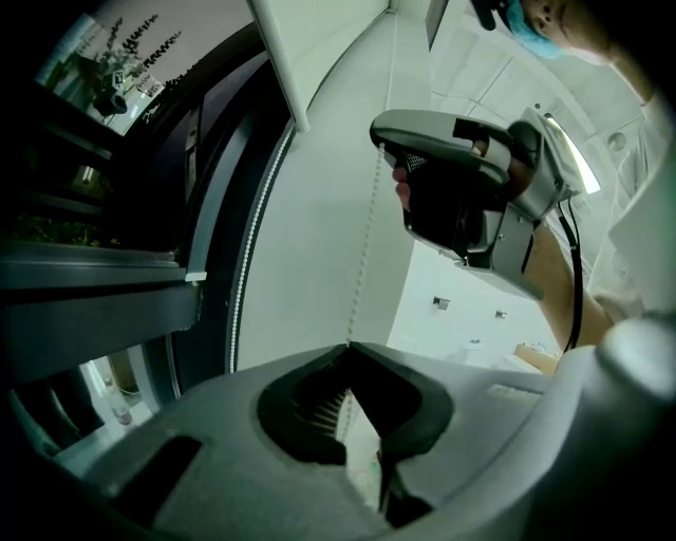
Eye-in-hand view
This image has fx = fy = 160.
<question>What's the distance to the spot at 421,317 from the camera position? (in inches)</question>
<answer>Approximately 66.6in.</answer>
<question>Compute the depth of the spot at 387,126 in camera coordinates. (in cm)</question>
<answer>Approximately 9.6cm.</answer>
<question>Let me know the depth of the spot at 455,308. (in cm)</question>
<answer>Approximately 166.6cm.</answer>
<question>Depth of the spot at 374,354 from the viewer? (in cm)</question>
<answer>Approximately 8.7cm.</answer>
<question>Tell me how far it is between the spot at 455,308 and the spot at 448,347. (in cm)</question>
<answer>Approximately 49.9cm.</answer>
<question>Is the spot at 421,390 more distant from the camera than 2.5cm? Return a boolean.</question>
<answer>True</answer>
